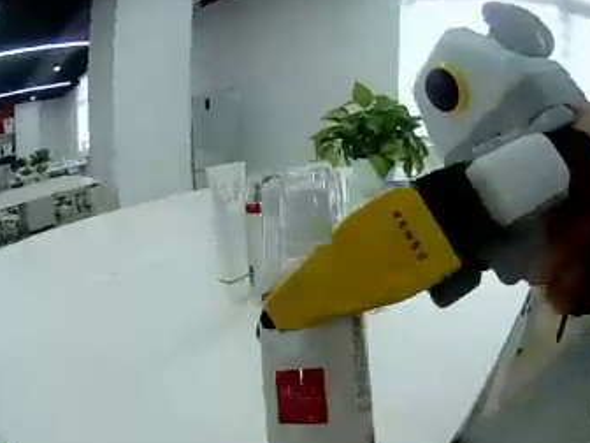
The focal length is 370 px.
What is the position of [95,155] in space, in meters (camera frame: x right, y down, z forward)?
(-1.652, -0.616, 2.762)

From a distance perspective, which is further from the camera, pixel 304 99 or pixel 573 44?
pixel 304 99

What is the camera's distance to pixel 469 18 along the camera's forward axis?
207.1cm

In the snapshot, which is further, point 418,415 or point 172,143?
point 172,143

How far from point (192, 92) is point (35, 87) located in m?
3.43

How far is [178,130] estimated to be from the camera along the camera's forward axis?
2.99 metres

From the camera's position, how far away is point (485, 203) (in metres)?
0.09

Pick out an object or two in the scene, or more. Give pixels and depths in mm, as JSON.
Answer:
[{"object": "table", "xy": [93, 363], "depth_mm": 354}]

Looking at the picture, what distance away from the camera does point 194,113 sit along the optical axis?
12.390 feet

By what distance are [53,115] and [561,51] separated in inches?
247.72

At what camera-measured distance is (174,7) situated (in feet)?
8.56

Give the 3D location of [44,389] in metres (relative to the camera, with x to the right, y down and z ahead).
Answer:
(-0.275, 0.161, 0.302)

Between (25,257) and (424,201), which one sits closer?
(424,201)

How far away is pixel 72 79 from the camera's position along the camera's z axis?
5018 millimetres

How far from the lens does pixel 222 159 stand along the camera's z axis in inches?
144.50

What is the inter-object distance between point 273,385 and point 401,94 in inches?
107.73

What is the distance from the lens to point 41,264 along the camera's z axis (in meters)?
0.68

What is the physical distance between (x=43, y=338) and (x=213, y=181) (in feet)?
1.03
